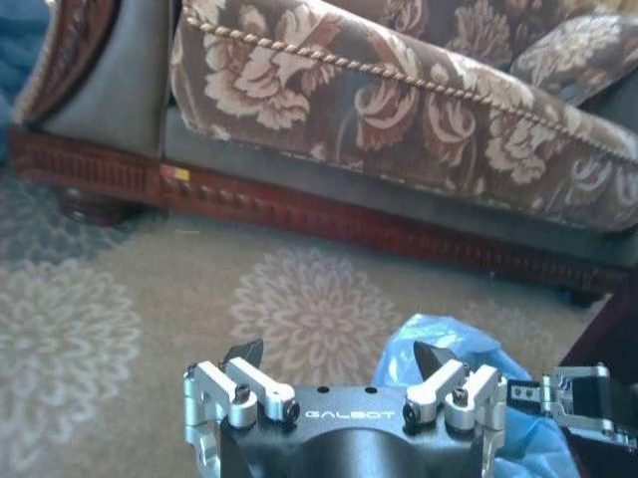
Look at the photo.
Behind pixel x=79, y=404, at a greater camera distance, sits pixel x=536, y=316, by 595 mm.
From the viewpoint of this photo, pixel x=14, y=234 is 658 mm away.
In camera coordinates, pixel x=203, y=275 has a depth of 750 mm.
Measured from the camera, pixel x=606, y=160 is 843 mm away.
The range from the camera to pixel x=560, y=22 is 1351 mm.
